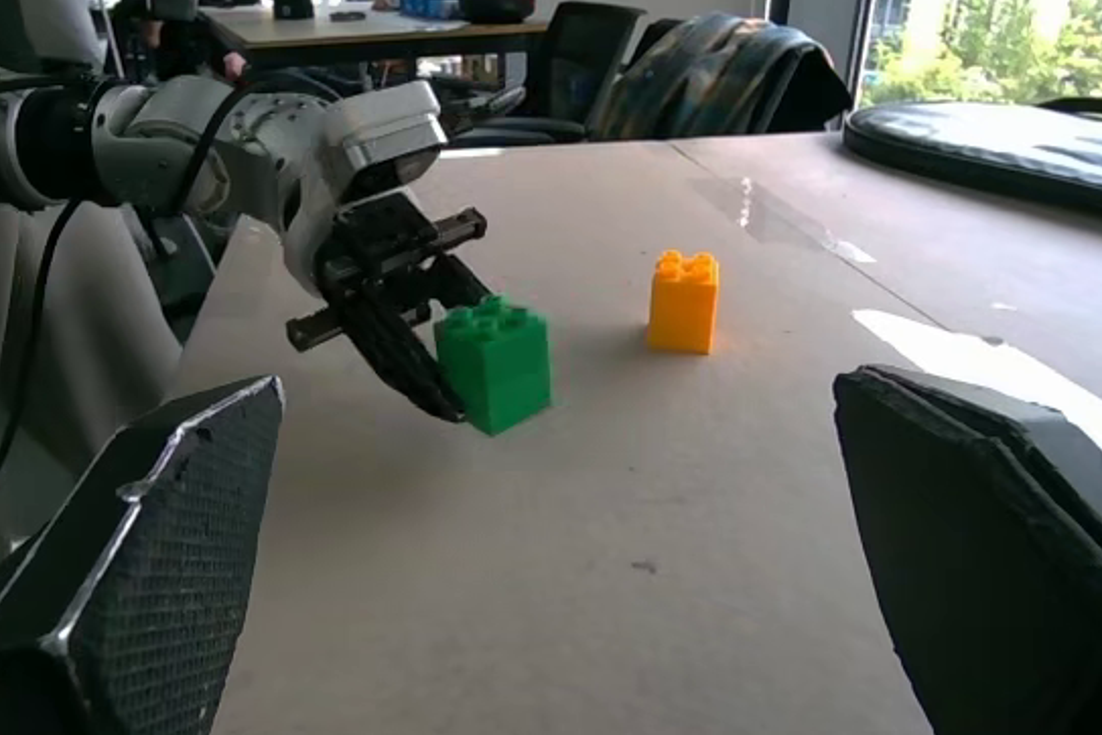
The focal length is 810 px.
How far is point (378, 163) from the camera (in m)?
0.325
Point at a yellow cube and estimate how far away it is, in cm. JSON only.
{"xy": [682, 297], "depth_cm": 38.6}
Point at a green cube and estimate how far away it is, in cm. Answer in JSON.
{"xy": [494, 350], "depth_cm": 30.7}
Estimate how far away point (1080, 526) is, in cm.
6.4
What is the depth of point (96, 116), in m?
0.383
